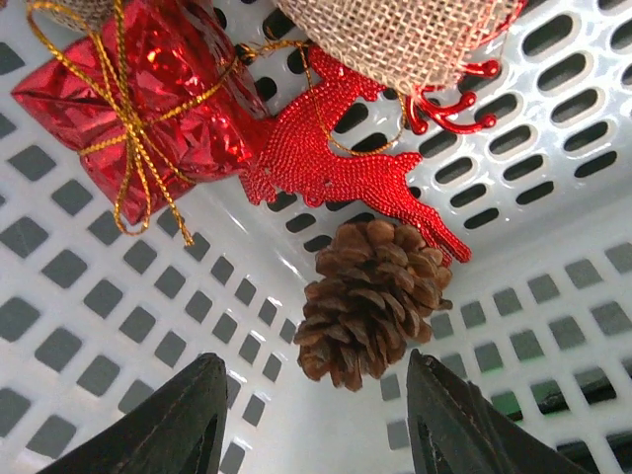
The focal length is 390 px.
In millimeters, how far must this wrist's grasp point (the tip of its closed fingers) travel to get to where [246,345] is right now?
30

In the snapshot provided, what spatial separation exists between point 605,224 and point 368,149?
68 mm

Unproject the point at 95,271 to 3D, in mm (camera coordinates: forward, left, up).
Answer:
(91, 52, -7)

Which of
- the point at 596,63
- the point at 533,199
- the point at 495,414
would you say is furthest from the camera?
the point at 533,199

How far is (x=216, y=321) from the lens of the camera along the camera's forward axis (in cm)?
11.1

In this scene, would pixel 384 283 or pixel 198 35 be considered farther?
pixel 384 283

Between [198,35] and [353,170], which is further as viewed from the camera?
[353,170]

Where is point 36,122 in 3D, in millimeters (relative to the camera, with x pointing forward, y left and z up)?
(89, 65, 27)

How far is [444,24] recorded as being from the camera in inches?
3.03

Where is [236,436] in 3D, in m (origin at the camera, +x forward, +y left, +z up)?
(0.106, 0.022, -0.054)

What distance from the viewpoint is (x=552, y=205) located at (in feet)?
0.362

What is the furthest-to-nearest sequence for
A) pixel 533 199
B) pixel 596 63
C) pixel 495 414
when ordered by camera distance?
pixel 533 199 → pixel 596 63 → pixel 495 414

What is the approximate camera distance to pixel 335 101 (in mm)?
96

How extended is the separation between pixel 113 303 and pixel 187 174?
3.9cm

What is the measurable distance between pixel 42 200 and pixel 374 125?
81 mm

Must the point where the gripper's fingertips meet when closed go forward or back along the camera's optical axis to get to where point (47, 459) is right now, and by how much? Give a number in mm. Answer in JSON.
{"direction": "back", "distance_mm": 20}

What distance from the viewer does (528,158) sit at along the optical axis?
10.4 centimetres

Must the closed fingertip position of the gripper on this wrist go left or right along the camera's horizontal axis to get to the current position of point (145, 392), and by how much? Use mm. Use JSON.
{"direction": "left", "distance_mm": 42}

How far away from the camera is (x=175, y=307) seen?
10.3 centimetres

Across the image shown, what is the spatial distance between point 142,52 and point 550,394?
0.379 ft

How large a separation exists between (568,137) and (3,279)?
135mm

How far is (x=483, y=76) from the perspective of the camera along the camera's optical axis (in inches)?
3.47

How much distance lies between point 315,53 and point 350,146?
2.6cm

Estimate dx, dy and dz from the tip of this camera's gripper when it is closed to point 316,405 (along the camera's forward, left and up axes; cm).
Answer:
(3.0, 0.1, -2.1)

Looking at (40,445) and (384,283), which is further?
(384,283)

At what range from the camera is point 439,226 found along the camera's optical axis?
114mm

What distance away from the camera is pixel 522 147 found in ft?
0.331
